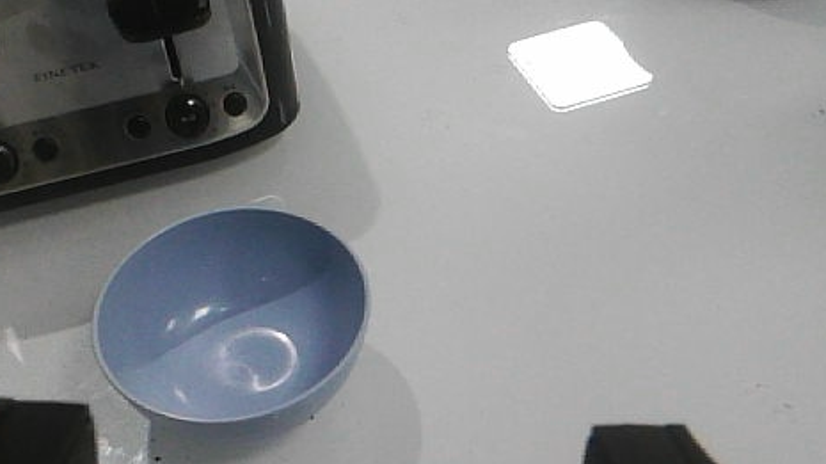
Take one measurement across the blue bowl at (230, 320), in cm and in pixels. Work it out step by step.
Actual span: about 13.2 cm
Edges: (95, 316), (366, 316)
Span in pixels = 366 - 95 = 271 px
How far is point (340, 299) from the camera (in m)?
0.45
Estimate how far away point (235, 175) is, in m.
0.57
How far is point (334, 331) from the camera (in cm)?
44.9
